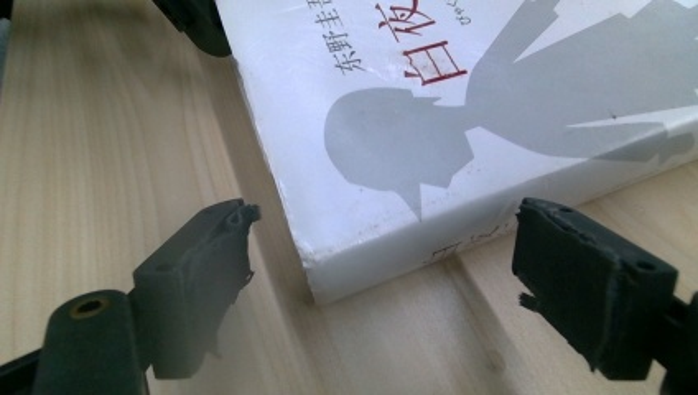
distance point (448,94) and point (420,318)
Report lengths in centimeters. Tell me briefly.

~7 centimetres

Let me know the depth of the book at (461,107). Report lengths in centimeters. Tell me briefly.

Roughly 9 centimetres.

Need the farther of point (583,346) and point (101,190) from the camera. Tell me briefly.

Probably point (101,190).

How far from the camera would you say point (339,204) is? Report lengths in centimeters. Tell me briefly.

Estimated at 8 centimetres.

Would you say point (448,94) or point (420,318) is farther from the camera? Tell me briefly.

Probably point (420,318).

what is distance between the book at (461,107) and point (583,346)
Report lengths in centimeters. Tell me briefly.

approx 6 centimetres

Give the depth of point (679,18) relative to the camera. Report lengths in centimeters. Tell me briefly.

Around 11 centimetres.

